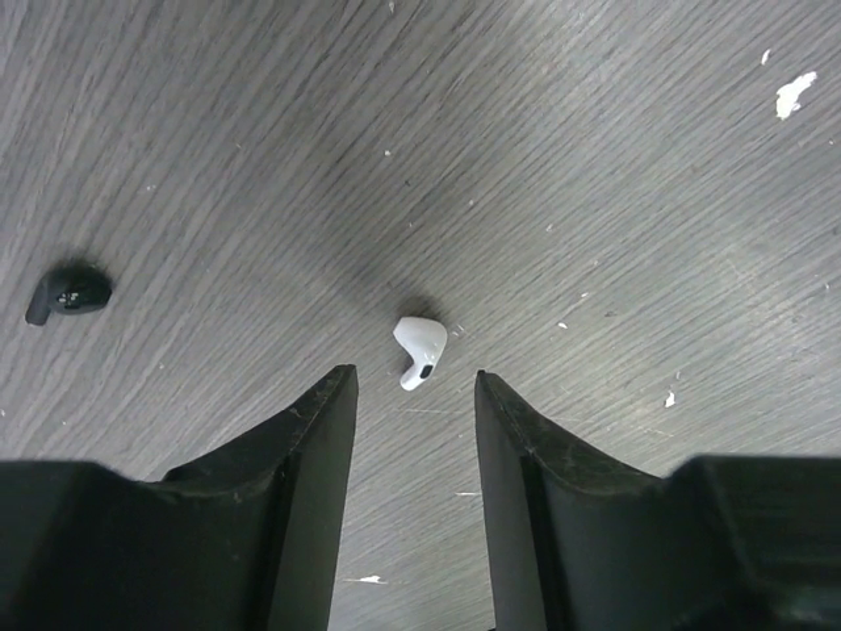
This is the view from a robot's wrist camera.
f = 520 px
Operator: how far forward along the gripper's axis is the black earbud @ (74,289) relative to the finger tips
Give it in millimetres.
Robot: 18 millimetres
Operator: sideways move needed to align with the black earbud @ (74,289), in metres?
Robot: left by 0.099 metres
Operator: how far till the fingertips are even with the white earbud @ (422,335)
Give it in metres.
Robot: 0.016 metres
